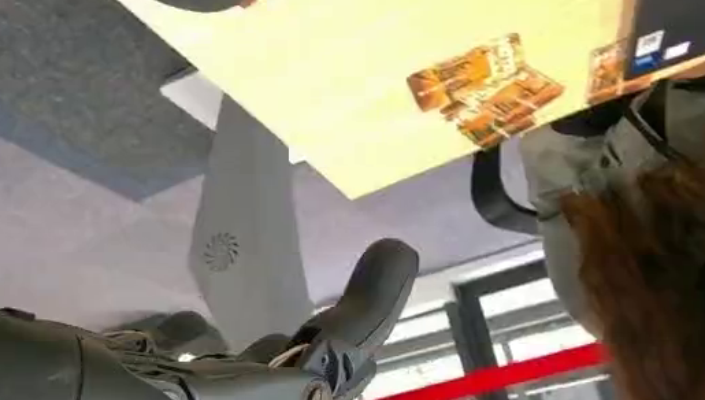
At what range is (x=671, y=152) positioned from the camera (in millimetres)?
698

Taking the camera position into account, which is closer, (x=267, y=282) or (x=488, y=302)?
(x=267, y=282)

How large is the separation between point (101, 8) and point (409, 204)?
5.389 feet

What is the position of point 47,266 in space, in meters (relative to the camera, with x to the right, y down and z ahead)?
(-1.320, 0.288, 2.398)

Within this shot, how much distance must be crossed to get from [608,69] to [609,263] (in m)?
0.25

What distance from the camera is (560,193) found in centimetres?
88.2

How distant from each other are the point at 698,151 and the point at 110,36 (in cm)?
121.8

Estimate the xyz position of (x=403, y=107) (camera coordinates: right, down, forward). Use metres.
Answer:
(0.040, -0.078, 0.514)

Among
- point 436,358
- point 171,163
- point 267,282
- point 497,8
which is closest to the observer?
point 497,8

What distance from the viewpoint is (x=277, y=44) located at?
15.98 inches

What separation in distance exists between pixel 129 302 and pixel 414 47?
113.45 inches

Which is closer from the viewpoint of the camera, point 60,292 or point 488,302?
point 60,292

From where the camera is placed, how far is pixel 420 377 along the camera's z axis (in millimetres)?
3885

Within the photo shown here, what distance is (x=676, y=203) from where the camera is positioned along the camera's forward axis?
689 mm

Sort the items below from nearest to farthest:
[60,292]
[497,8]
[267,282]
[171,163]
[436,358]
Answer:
1. [497,8]
2. [267,282]
3. [171,163]
4. [60,292]
5. [436,358]

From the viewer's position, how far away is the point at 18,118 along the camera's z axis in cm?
154.6

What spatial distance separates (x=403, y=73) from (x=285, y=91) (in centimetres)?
9.3

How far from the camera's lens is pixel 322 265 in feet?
10.13

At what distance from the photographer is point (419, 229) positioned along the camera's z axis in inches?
114.40

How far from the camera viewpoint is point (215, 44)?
1.279 ft

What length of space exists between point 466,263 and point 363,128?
3.06 m

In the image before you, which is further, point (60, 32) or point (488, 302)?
point (488, 302)

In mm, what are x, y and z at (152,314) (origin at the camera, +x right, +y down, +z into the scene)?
(-1135, 650, 3226)
